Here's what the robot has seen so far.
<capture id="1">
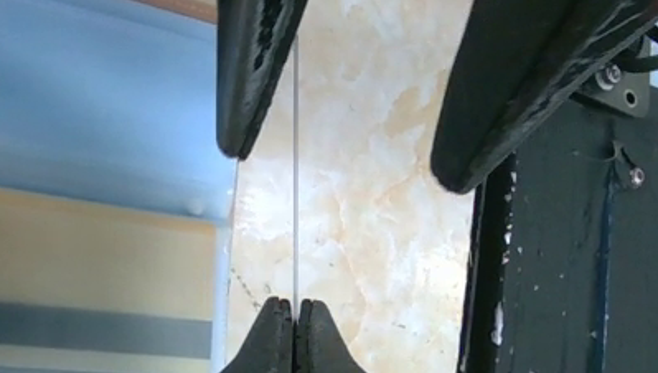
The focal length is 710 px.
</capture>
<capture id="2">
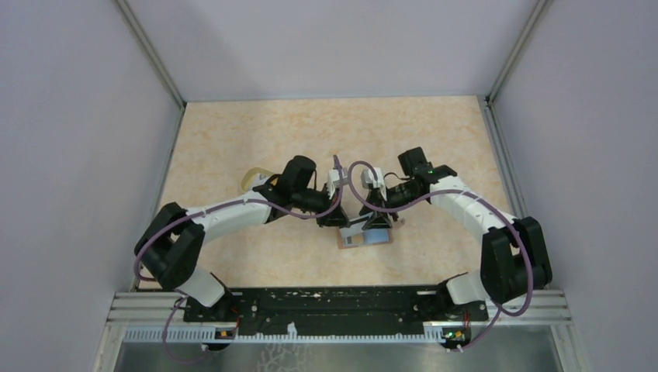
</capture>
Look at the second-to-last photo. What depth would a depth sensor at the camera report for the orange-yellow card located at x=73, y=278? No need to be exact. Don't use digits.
Twenty-two centimetres
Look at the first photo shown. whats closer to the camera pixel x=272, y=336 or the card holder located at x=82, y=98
Pixel x=272, y=336
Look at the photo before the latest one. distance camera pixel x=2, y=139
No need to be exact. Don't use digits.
Twenty-two centimetres
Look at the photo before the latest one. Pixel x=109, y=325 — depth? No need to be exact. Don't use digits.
Twenty-two centimetres
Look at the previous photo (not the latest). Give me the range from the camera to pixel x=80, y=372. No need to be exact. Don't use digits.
Twenty-one centimetres
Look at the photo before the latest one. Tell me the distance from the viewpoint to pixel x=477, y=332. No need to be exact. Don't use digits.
Thirty-one centimetres
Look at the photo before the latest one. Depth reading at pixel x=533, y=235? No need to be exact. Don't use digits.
Thirty-four centimetres
